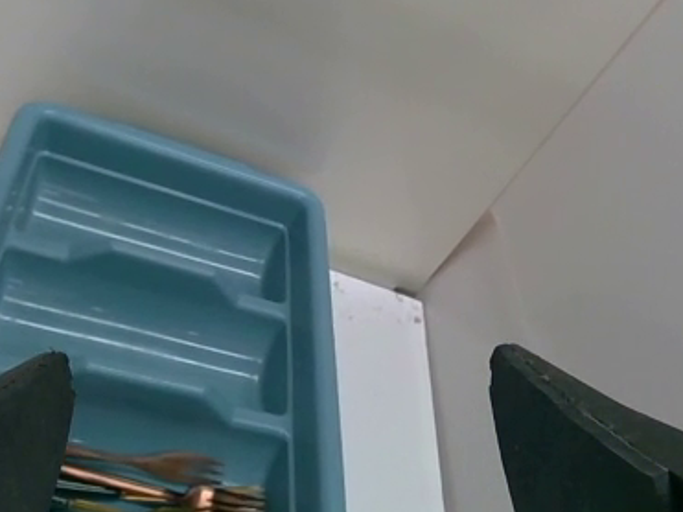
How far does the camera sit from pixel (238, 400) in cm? 61.5cm
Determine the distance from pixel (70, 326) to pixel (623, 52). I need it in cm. 52.0cm
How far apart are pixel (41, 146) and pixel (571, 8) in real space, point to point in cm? 46.8cm
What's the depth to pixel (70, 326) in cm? 57.9cm
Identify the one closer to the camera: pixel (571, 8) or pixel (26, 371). pixel (26, 371)
